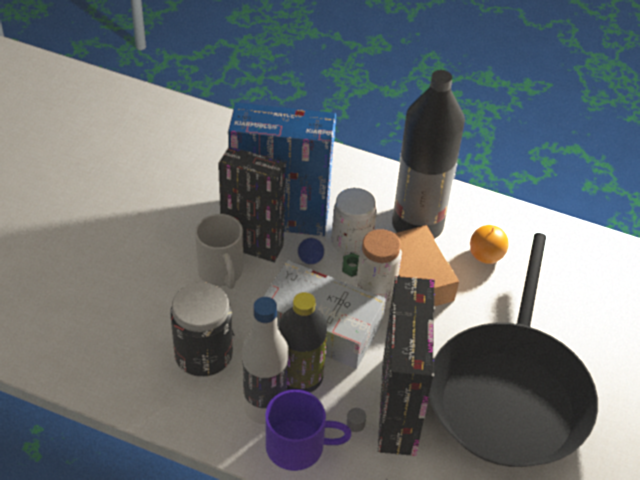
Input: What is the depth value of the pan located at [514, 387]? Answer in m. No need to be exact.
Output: 1.6 meters
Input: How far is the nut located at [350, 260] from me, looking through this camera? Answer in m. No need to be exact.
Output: 1.7 meters
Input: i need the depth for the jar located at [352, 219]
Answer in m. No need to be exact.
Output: 1.7 meters
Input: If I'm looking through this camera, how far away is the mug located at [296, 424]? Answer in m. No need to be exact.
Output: 1.5 meters
